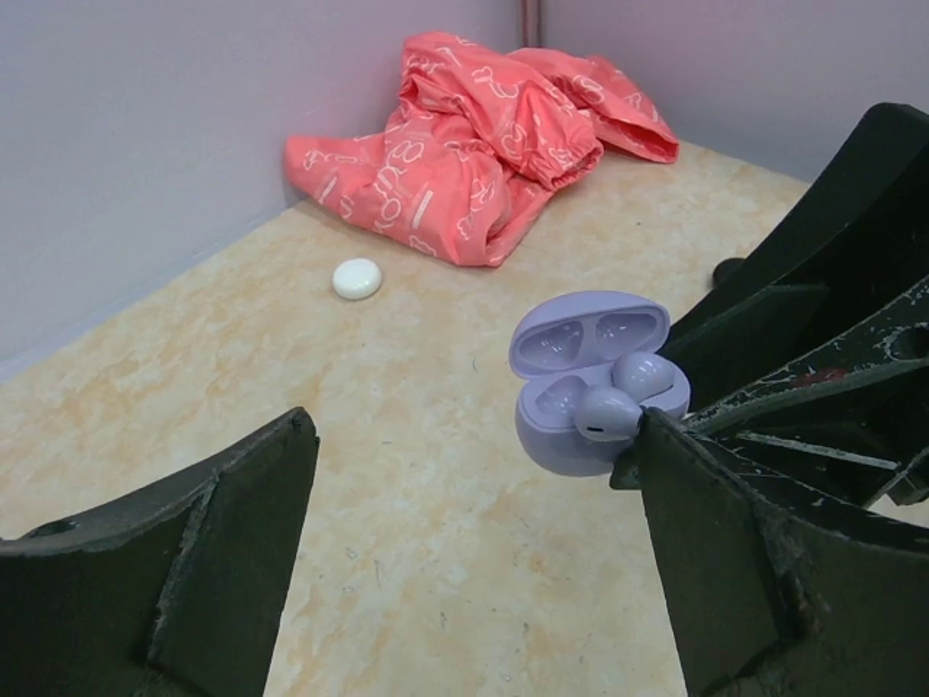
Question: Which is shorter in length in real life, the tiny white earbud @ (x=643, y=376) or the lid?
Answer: the tiny white earbud

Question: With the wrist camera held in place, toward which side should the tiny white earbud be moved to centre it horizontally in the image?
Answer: left

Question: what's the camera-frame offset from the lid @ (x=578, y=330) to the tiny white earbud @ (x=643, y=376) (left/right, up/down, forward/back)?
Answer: 0.6 in to the right, 0.5 in down, 0.2 in back

